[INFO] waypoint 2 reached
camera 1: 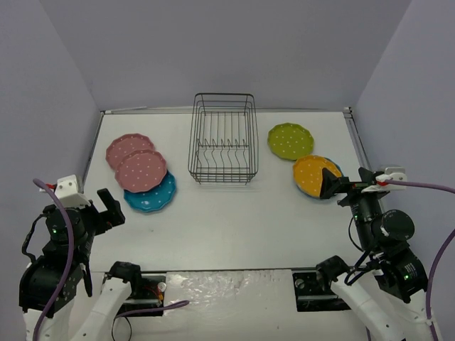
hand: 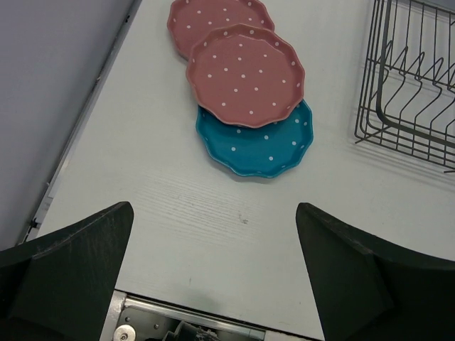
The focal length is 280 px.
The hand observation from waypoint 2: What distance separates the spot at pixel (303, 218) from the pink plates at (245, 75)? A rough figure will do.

372 millimetres.

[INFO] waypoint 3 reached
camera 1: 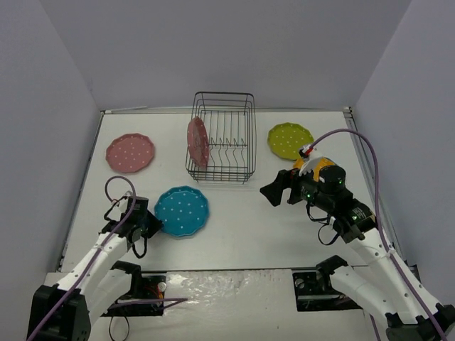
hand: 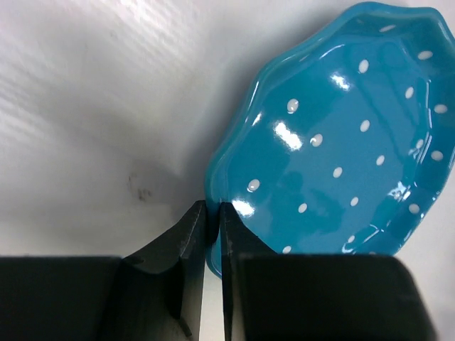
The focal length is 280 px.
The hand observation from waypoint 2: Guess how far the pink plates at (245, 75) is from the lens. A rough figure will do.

458 millimetres.

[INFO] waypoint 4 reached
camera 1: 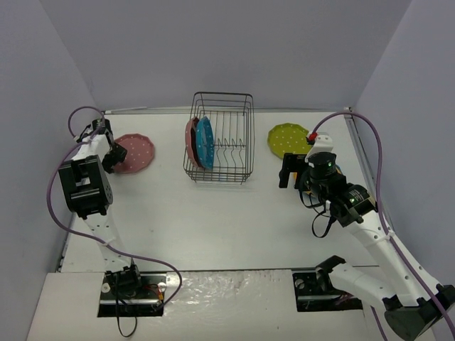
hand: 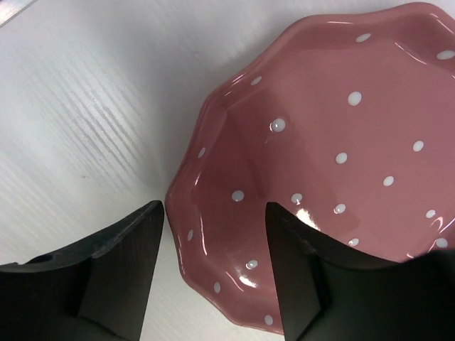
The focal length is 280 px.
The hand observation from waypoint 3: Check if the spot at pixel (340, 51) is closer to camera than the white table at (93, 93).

No.

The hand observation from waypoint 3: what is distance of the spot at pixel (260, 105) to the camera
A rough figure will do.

135 millimetres.

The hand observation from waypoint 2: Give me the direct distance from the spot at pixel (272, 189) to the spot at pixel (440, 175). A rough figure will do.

308 millimetres.

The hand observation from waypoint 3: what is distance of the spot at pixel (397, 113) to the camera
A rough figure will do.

175 millimetres.

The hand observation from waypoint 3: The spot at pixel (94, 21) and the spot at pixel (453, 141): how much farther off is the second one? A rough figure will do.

89 millimetres.

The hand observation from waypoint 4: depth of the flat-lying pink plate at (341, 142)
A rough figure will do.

149 millimetres.

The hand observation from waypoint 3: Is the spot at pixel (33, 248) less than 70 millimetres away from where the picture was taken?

No.

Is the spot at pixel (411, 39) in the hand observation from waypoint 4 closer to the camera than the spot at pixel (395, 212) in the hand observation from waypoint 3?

Yes.

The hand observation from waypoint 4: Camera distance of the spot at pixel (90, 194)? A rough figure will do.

152 millimetres.

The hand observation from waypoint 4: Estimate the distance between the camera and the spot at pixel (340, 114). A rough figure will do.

142 millimetres.

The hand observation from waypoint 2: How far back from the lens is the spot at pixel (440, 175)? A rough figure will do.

483 millimetres.

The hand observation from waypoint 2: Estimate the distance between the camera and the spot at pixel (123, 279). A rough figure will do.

387 millimetres.

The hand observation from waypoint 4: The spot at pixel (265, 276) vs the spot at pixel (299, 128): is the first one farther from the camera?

Yes.

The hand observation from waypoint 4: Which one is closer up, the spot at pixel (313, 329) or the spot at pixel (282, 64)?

The spot at pixel (313, 329).

